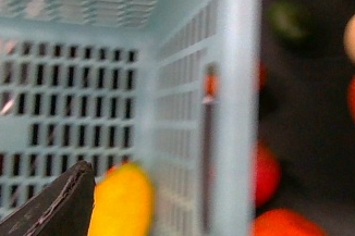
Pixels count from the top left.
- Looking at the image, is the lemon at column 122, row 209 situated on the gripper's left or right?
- Left.
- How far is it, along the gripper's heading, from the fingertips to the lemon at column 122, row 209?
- Approximately 19.3 centimeters.
